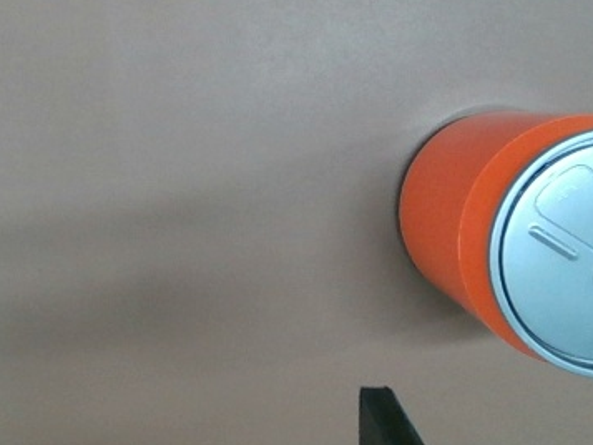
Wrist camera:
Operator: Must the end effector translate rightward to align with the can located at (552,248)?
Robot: yes
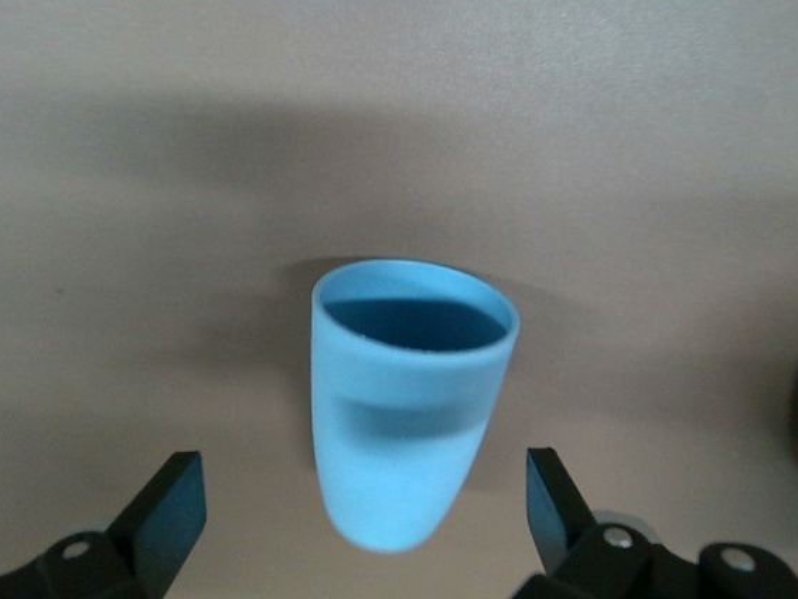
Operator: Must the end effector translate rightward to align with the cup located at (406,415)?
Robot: yes
